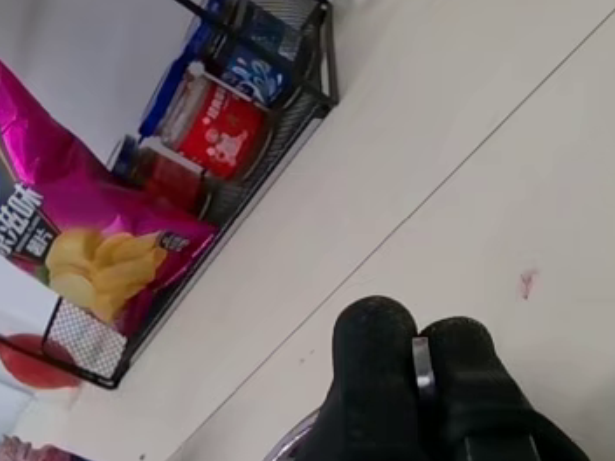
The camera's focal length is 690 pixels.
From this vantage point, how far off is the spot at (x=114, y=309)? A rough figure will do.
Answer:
53 cm from the camera.
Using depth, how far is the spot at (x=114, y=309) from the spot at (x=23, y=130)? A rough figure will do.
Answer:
The distance is about 15 cm.
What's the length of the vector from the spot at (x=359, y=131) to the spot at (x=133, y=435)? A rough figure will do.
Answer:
Best guess: 24 cm.
